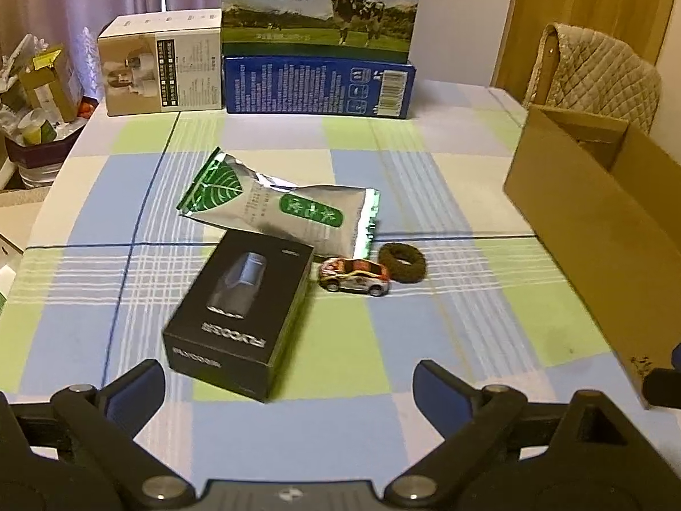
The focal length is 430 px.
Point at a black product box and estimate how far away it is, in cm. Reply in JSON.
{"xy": [227, 334], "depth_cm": 28.3}
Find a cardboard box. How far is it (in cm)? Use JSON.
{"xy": [645, 223], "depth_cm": 27.5}
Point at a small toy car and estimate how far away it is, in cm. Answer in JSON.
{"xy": [366, 277], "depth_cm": 36.8}
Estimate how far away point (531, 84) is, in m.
0.75
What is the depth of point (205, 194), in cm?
42.6
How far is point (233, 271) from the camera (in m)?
0.33
